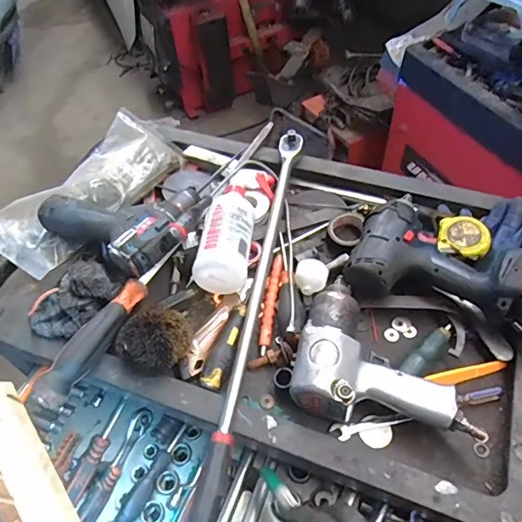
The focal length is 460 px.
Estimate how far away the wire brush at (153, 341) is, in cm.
56.2
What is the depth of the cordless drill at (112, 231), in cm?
66.4
